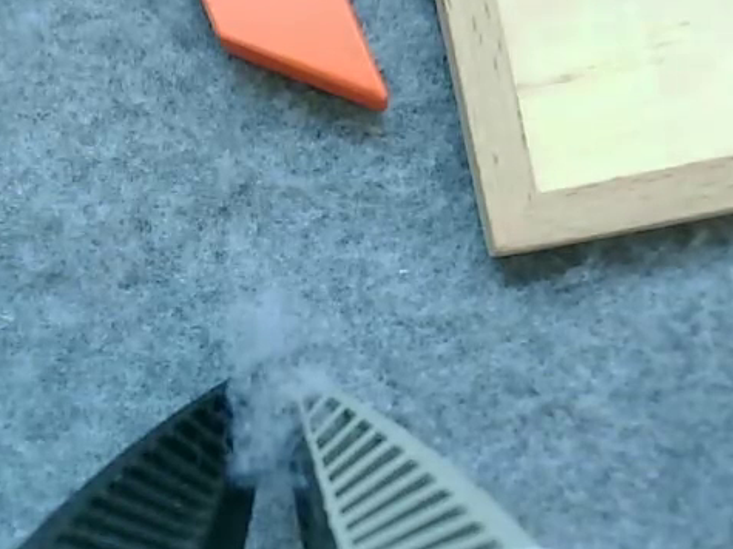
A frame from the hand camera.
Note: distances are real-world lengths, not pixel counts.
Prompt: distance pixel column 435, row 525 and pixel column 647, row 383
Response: The vector from pixel column 435, row 525 to pixel column 647, row 383 has a length of 6.0 centimeters.

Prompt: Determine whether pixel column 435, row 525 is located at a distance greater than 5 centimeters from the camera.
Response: Yes.

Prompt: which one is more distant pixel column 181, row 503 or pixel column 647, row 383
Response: Of the two, pixel column 181, row 503 and pixel column 647, row 383, the farther is pixel column 647, row 383.

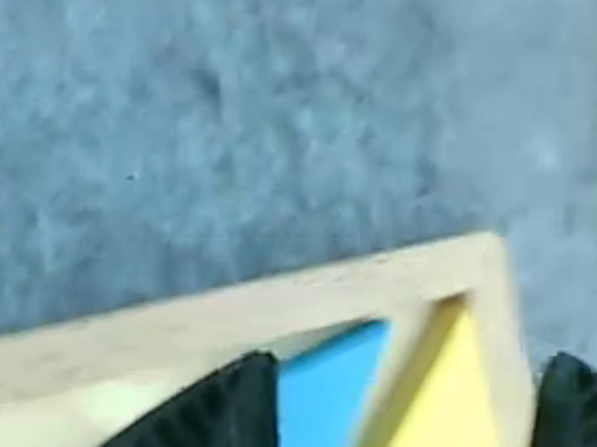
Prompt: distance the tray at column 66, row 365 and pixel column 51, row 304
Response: The vector from the tray at column 66, row 365 to pixel column 51, row 304 has a length of 1.2 centimeters.

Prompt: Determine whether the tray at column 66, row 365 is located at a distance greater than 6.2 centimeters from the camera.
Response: Yes.

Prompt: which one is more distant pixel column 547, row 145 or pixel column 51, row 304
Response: Of the two, pixel column 547, row 145 and pixel column 51, row 304, the farther is pixel column 547, row 145.

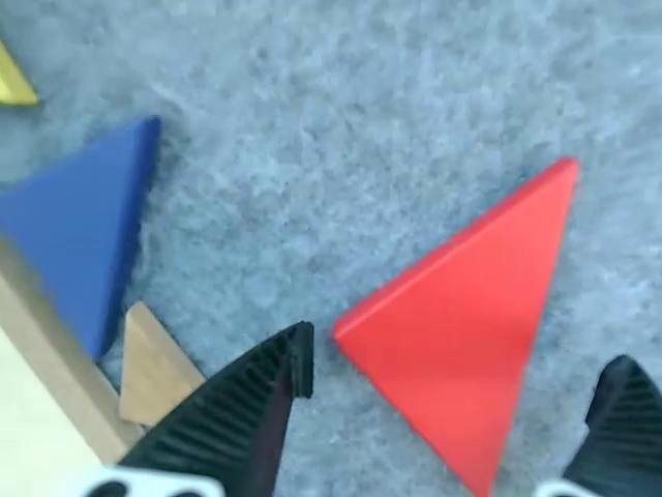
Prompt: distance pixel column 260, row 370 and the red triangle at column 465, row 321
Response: The vector from pixel column 260, row 370 to the red triangle at column 465, row 321 has a length of 4.9 centimeters.

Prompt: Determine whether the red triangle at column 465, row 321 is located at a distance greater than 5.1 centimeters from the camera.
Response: Yes.

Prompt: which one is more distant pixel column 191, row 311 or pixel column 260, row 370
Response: Of the two, pixel column 191, row 311 and pixel column 260, row 370, the farther is pixel column 191, row 311.

